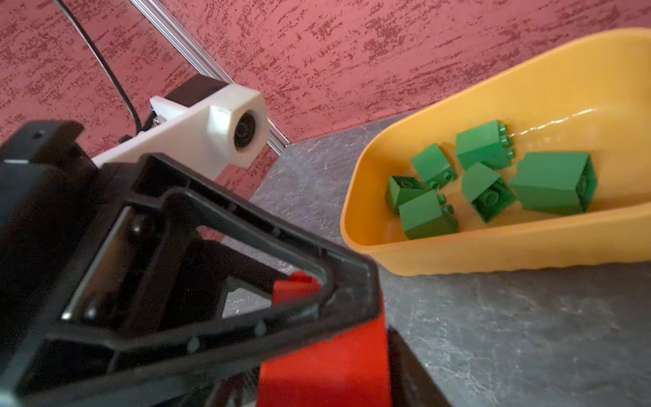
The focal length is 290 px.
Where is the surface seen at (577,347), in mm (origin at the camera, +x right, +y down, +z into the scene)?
(150, 79, 186)

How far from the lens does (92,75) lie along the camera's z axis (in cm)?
54.1

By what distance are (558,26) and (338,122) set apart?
1.274 ft

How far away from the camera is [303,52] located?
19.82 inches

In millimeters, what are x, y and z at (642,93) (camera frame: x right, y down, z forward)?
(233, -76, 220)

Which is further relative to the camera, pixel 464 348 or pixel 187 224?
pixel 464 348

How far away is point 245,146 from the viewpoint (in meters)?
0.150

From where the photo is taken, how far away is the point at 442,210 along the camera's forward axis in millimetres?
263

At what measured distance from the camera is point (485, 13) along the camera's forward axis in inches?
12.83

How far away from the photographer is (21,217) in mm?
65

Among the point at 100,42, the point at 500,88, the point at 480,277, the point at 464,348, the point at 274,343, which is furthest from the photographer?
the point at 100,42

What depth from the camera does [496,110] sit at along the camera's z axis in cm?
28.6

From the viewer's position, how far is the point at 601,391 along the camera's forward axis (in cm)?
17.0

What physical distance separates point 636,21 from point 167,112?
415mm

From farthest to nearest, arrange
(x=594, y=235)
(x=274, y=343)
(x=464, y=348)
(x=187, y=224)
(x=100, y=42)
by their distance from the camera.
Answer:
(x=100, y=42), (x=464, y=348), (x=594, y=235), (x=187, y=224), (x=274, y=343)

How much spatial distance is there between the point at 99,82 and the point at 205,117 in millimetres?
617

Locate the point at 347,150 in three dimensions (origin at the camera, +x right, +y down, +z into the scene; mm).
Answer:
(38, -92, 522)

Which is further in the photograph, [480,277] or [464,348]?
[480,277]

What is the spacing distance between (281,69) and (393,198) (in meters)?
0.388

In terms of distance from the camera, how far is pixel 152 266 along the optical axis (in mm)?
76

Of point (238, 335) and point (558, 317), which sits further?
point (558, 317)

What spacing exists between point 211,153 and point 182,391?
10.0cm

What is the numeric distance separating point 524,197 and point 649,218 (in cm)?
8.8
